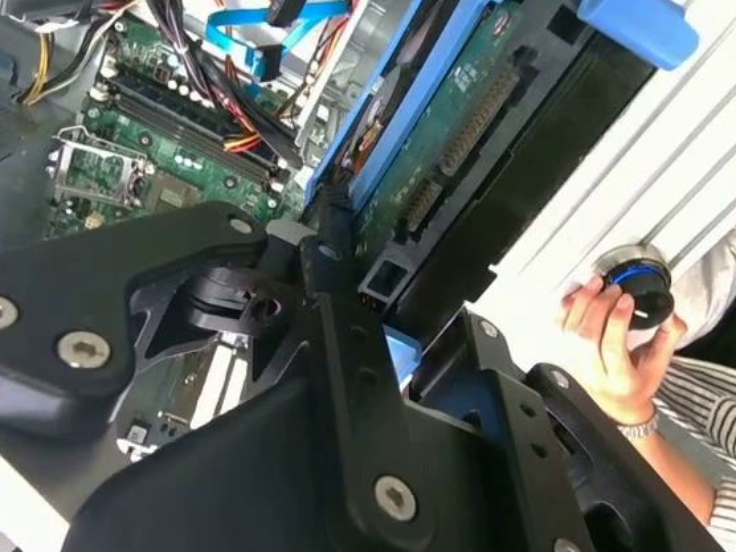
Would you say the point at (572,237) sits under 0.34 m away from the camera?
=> No.
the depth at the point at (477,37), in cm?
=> About 12.5 cm.
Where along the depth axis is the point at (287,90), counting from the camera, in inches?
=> About 16.0 in.
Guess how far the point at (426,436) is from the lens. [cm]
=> About 8.5 cm.
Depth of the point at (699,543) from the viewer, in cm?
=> About 8.8 cm.
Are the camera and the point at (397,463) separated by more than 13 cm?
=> No.
